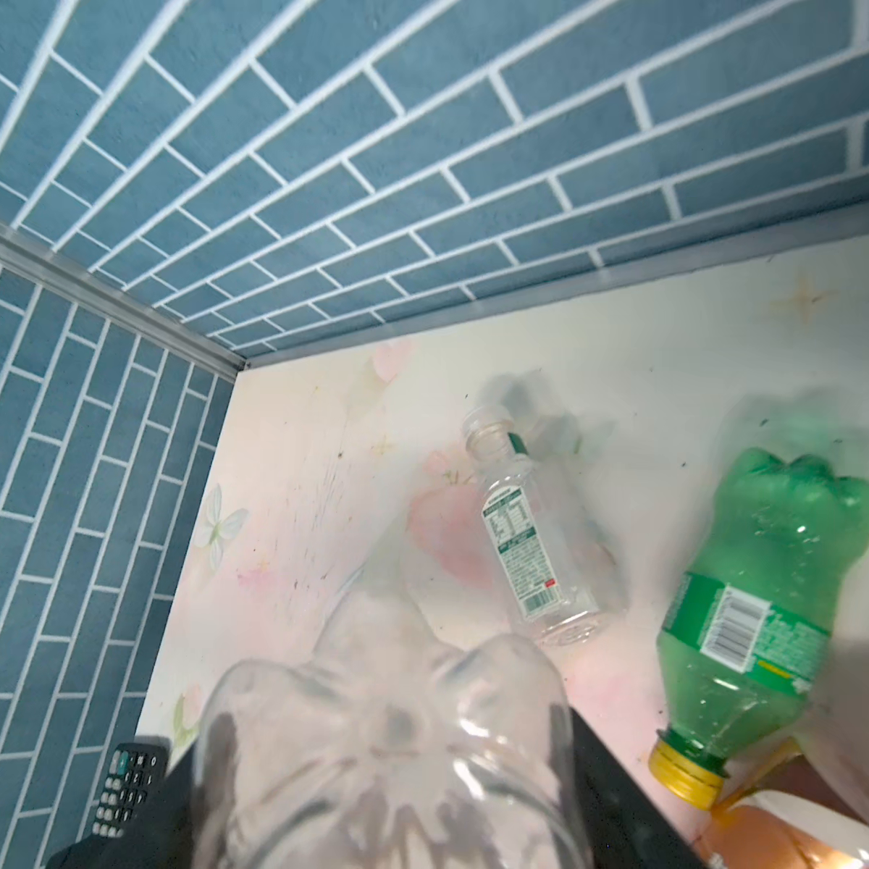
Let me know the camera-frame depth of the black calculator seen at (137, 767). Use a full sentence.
The black calculator seen at (137, 767) appears at a camera distance of 57.7 centimetres.
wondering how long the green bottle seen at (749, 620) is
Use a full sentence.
The real-world length of the green bottle seen at (749, 620) comes to approximately 16.4 centimetres.
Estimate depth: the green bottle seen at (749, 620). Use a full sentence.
In this image, the depth of the green bottle seen at (749, 620) is roughly 21.9 centimetres.
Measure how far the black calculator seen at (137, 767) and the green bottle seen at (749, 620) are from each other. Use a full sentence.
As the crow flies, the black calculator seen at (137, 767) to the green bottle seen at (749, 620) is 64.5 centimetres.
